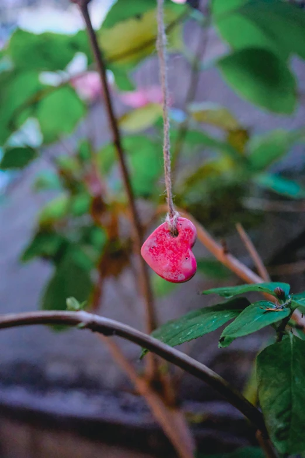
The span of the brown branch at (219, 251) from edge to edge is 0.6cm.
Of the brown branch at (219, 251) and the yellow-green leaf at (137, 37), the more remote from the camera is the yellow-green leaf.
